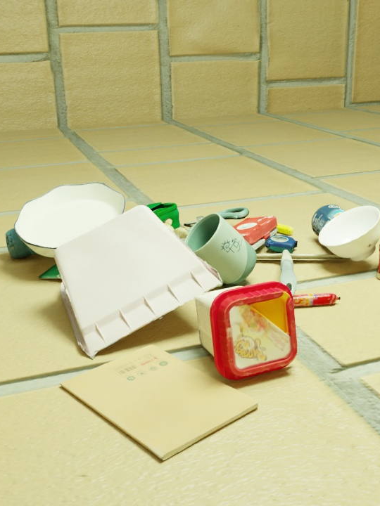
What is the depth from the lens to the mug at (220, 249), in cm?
109.2
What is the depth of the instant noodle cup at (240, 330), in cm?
85.3
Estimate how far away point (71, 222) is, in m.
1.173
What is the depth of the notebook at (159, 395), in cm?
78.1
